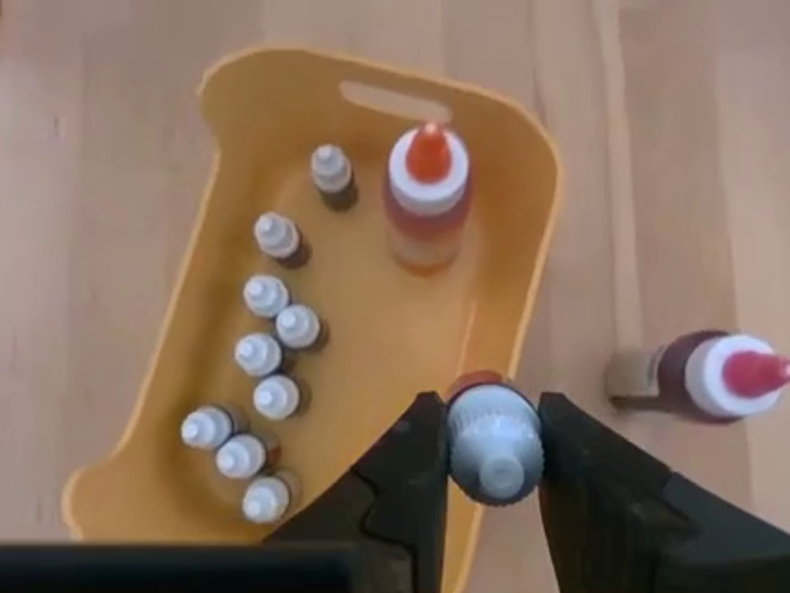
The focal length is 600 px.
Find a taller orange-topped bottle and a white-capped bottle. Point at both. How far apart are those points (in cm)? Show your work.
Taller orange-topped bottle: pixel (429, 174), depth ~ 19.8 cm
White-capped bottle: pixel (302, 334), depth ~ 25.5 cm
Gap in the image plane ~ 7.5 cm
Depth gap = 25.5 - 19.8 = 5.7 cm
Distance = sqrt(gap in the image plane**2 + depth gap**2) = sqrt(7.5**2 + 5.7**2) = 9.4 cm
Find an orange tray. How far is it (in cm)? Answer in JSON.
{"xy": [420, 330], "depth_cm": 29.3}
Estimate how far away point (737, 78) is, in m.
0.31
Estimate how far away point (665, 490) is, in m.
0.07
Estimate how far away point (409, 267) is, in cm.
28.4
